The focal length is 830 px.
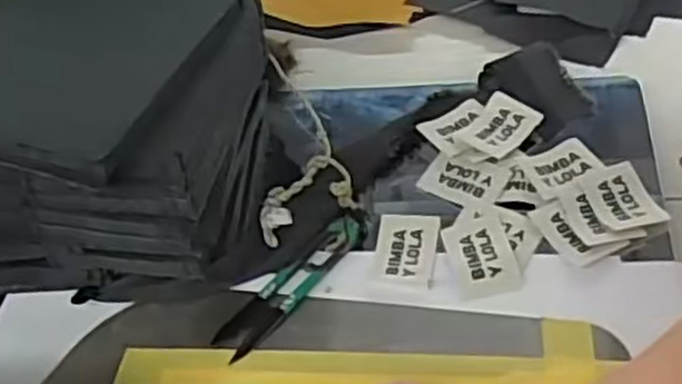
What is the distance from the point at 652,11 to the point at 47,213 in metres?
0.440

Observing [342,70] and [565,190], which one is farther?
[342,70]

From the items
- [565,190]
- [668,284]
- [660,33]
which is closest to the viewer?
[668,284]

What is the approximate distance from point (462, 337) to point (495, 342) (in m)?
0.017

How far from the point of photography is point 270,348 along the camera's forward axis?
436mm

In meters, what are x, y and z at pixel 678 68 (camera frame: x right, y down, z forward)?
(0.233, -0.085, 0.566)

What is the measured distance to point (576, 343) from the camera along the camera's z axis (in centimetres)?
41.1

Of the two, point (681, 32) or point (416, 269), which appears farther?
point (681, 32)

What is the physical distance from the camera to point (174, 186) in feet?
1.362

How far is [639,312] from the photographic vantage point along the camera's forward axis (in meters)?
0.421

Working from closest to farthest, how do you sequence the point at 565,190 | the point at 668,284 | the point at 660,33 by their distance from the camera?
the point at 668,284 → the point at 565,190 → the point at 660,33

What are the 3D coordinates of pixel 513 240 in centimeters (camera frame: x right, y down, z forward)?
(9.6, 2.7, 45.7)

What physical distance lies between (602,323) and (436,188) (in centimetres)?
12.8

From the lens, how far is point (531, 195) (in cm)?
47.6

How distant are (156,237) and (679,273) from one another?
0.901 feet

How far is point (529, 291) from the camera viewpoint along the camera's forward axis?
438 mm

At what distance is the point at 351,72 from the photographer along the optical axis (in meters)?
0.594

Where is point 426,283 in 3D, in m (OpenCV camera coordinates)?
(0.046, 0.049, 0.448)

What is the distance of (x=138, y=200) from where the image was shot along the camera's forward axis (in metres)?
0.427

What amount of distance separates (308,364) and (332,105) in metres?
0.196

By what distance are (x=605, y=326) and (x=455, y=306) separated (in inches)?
3.03

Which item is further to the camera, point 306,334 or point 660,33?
point 660,33

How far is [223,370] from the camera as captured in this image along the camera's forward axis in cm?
43.1
